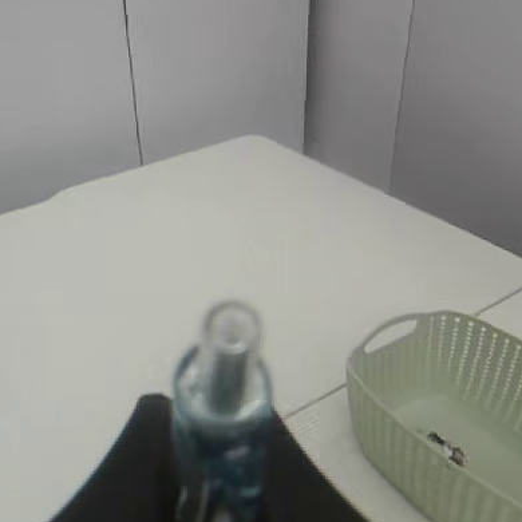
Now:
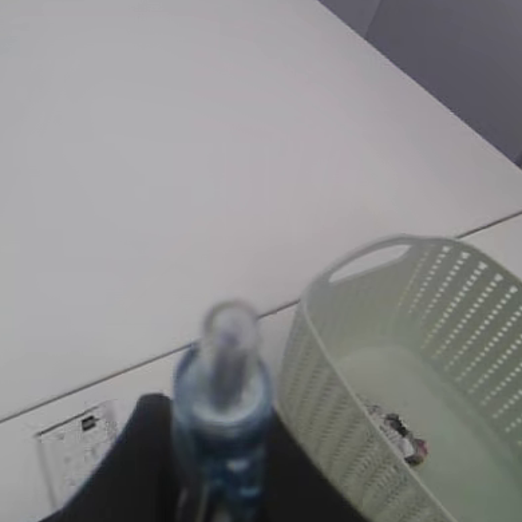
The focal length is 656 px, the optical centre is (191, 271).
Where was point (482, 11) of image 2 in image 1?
[468, 146]
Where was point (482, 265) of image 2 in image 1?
[471, 324]
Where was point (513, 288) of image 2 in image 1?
[496, 334]
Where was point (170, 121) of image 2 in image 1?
[246, 277]
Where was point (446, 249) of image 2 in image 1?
[444, 318]
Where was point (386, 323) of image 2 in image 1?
[423, 379]
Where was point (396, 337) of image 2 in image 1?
[435, 388]
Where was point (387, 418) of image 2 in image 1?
[429, 435]
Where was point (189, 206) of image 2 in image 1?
[271, 331]
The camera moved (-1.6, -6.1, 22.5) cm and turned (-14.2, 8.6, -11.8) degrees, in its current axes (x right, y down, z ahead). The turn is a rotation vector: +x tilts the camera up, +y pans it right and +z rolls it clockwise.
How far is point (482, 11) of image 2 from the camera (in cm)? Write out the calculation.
In image 1: (468, 146)
Lens distortion: small
With the camera's turn undone = (468, 146) rotated by (14.2, -8.6, 11.8) degrees = (409, 31)
Parallax in x = 409 - 482 = -73 px
Pixels from centre = 409 - 191 = 218 px
Depth = (focal length * move right - pixels from centre * move ahead) / parallax = (656 * (-1.6) - 218 * 22.5) / (-73) = (-1049.6 - 4905) / (-73) = -5954.6 / (-73) = 81.6 cm
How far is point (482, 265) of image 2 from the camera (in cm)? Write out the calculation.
In image 1: (471, 324)
Lens distortion: small
With the camera's turn undone = (471, 324) rotated by (14.2, -8.6, 11.8) degrees = (362, 207)
Parallax in x = 362 - 482 = -120 px
Pixels from centre = 362 - 191 = 171 px
Depth = (focal length * move right - pixels from centre * move ahead) / parallax = (656 * (-1.6) - 171 * 22.5) / (-120) = (-1049.6 - 3847.5) / (-120) = -4897.1 / (-120) = 40.8 cm
